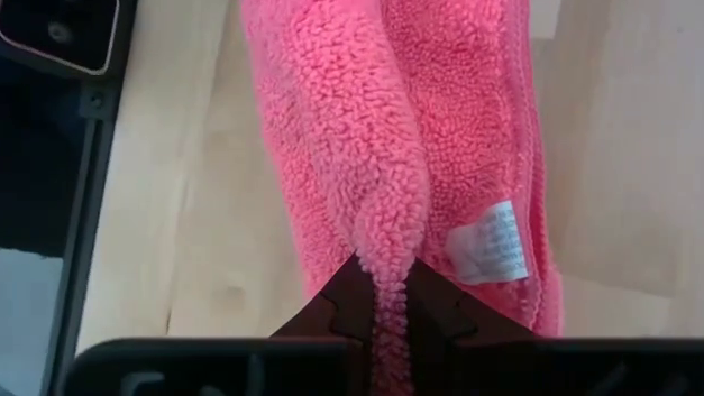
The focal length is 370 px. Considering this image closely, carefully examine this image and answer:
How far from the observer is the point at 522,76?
0.118m

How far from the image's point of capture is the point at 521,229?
10.8 centimetres

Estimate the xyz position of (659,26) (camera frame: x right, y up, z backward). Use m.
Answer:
(0.098, 0.055, -0.116)

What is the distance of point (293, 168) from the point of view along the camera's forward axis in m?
0.122

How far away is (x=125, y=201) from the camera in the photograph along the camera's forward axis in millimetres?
185

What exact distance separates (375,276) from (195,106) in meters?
0.136

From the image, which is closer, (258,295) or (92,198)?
(258,295)

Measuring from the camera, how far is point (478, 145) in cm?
11.3

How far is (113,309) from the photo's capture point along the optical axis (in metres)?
0.184

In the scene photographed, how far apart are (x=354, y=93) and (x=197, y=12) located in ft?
0.416

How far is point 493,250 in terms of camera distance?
4.17 inches

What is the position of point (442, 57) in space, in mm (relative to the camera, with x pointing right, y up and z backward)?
(30, 46, -119)

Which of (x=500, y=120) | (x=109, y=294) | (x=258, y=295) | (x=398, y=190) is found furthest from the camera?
(x=109, y=294)

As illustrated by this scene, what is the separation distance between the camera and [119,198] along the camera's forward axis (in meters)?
0.187

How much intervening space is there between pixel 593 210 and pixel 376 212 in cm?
8.0

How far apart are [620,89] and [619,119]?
0.010m

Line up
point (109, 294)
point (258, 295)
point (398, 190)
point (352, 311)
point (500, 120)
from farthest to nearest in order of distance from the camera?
1. point (109, 294)
2. point (258, 295)
3. point (500, 120)
4. point (398, 190)
5. point (352, 311)

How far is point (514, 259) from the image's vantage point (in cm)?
10.4

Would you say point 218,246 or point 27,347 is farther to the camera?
point 27,347

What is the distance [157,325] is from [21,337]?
0.098m

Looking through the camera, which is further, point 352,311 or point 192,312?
point 192,312

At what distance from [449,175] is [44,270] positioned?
0.224 metres

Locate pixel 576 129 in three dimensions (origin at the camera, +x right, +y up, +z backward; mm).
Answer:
(75, 23, -122)
